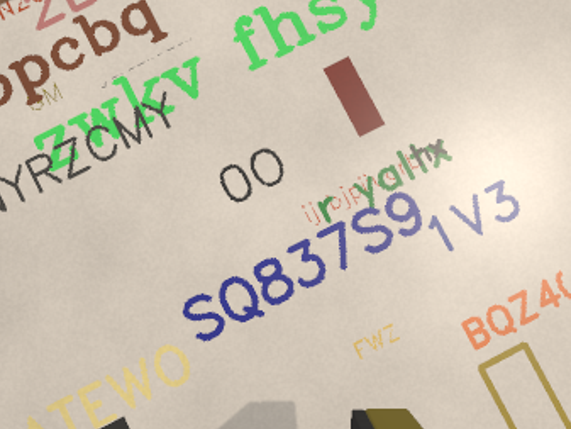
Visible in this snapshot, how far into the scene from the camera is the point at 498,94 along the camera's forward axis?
17.8 cm

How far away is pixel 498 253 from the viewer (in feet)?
0.576

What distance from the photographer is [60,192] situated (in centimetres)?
16.7

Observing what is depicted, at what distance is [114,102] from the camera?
17.0 centimetres

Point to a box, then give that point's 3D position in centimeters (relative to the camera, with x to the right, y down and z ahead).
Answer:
(358, 207), at (1.6, -0.2, 17.3)
